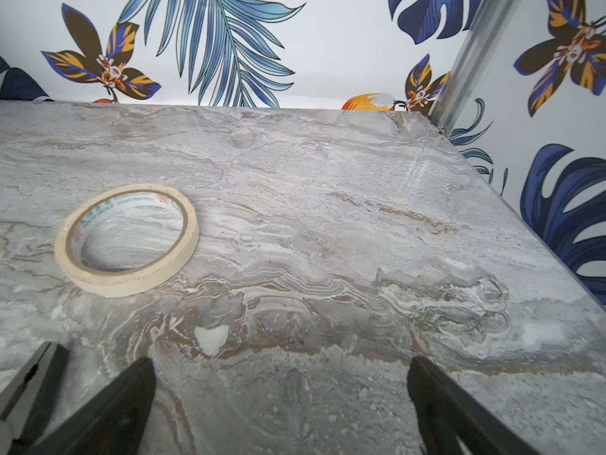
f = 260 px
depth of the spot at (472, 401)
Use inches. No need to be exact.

3 inches

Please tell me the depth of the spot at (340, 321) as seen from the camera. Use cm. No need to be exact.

18 centimetres

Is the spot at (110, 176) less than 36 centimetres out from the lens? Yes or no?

Yes

